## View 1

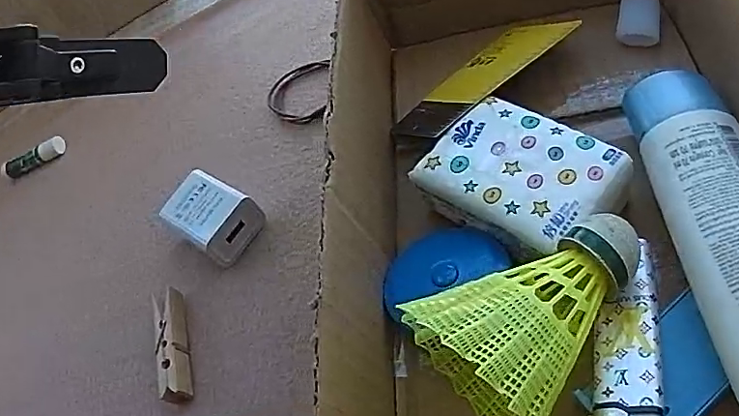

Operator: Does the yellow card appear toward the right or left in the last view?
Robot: right
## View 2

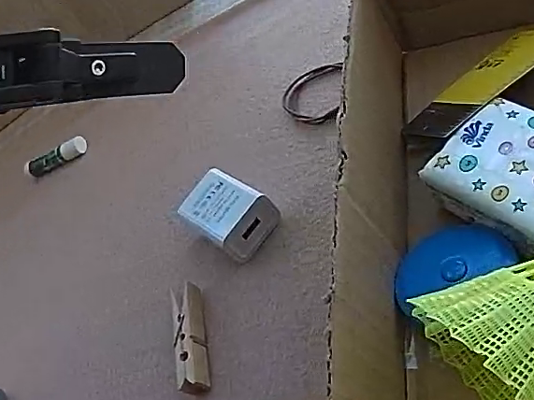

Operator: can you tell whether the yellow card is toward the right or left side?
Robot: right
